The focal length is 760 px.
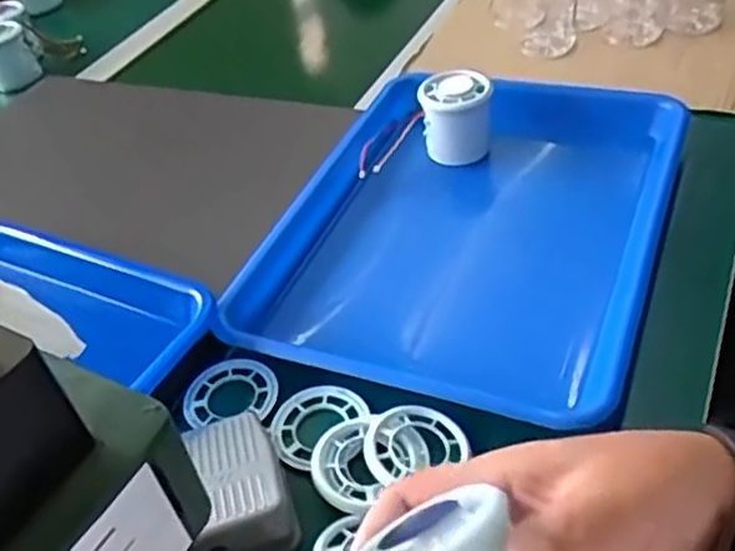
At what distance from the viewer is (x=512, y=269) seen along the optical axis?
0.634 m

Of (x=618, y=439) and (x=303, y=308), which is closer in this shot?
(x=618, y=439)

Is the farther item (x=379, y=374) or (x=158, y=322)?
(x=158, y=322)

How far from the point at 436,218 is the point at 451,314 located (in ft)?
0.263

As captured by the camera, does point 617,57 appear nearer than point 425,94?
No

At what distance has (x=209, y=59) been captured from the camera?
6.843 feet

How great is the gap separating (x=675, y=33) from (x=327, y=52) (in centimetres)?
166.6

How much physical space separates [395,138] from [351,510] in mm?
305

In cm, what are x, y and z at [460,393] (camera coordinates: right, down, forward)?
(5.0, 6.3, 40.8)

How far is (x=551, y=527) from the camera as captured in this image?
0.734 ft

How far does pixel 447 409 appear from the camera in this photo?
0.418 meters

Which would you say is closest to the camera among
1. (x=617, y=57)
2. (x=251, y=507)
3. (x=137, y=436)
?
(x=137, y=436)

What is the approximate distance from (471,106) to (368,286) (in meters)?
0.161

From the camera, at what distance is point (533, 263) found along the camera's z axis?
0.636m

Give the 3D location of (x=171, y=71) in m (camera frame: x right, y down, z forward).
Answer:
(-0.535, -0.556, 2.066)

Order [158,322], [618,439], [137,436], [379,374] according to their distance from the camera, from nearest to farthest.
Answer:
1. [137,436]
2. [618,439]
3. [379,374]
4. [158,322]

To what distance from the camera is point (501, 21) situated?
31.29 inches

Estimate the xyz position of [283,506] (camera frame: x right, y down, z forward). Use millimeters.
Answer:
(-41, 112, 367)

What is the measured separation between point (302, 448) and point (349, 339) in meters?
0.185

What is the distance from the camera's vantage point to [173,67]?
207.3 centimetres

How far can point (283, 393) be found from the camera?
463 millimetres

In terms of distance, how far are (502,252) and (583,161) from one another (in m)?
0.101

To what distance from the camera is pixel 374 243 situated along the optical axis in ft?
1.990
